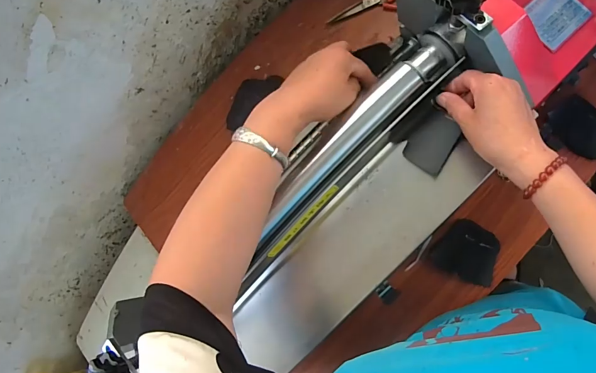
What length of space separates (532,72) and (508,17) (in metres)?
0.068

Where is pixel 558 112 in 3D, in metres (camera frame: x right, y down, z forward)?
(0.403, -0.130, 0.506)

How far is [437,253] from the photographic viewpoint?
547 mm

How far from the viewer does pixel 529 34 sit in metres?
0.335

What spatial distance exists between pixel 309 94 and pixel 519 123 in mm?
188

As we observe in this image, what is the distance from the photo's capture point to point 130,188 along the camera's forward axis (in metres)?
0.786

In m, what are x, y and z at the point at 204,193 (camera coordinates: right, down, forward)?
(-0.081, 0.004, 0.327)

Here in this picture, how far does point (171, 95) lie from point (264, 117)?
43.0cm

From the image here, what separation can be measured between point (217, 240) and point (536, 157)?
27.8cm

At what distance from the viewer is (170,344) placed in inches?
9.84

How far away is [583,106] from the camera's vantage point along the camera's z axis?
0.488 meters

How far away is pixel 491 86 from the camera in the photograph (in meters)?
0.300

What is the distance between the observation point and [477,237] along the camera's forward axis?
0.525 metres

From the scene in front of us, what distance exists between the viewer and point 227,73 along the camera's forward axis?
0.725 m

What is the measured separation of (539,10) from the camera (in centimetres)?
37.4

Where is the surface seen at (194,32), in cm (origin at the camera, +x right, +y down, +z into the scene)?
(-19.8, -27.0, 63.8)
